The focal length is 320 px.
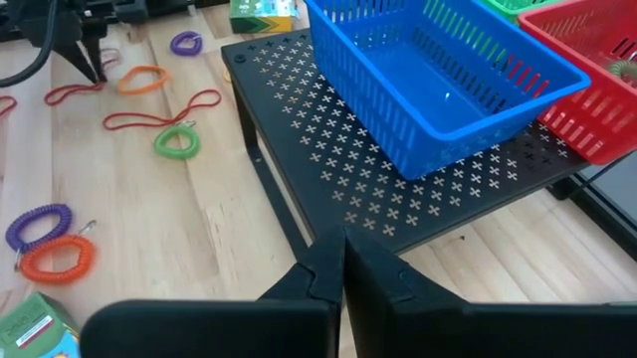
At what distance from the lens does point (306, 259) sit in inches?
3.03

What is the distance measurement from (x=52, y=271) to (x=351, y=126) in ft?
0.974

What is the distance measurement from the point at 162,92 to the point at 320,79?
0.279 meters

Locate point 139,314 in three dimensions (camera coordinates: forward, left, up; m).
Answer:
(0.034, 0.019, -0.014)

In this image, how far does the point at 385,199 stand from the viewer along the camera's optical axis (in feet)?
0.636

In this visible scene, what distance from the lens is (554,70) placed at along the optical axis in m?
0.188

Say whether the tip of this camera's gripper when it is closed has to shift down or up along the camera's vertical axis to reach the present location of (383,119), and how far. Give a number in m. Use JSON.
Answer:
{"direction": "up", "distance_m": 0.054}

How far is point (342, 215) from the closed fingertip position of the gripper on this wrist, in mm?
77

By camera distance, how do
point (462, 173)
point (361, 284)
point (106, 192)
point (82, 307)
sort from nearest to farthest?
point (361, 284) → point (462, 173) → point (82, 307) → point (106, 192)

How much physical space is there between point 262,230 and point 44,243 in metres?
0.206

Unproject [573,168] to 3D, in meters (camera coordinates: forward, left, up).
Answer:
(0.214, -0.173, 0.008)

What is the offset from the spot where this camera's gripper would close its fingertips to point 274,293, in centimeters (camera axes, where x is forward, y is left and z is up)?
(-4.9, 1.8, -0.3)

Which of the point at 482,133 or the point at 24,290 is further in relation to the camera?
the point at 24,290

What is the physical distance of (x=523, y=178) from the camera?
0.681 feet

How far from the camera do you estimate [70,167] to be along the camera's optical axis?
0.357 meters

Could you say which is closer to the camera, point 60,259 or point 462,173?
point 462,173

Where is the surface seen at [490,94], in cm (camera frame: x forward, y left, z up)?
(22.8, -12.4, 6.1)

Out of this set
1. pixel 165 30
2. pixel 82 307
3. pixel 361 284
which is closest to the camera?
pixel 361 284

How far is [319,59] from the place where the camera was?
240mm

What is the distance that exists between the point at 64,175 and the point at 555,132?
464 mm

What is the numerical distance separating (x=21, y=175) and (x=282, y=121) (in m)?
0.323

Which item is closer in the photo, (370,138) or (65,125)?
(370,138)

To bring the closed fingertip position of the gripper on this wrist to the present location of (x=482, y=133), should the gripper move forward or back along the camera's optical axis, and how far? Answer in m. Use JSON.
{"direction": "forward", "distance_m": 0.055}

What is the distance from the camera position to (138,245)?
1.019 feet

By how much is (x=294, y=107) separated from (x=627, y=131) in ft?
0.664

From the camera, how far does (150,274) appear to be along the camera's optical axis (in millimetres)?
295

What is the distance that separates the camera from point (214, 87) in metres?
0.445
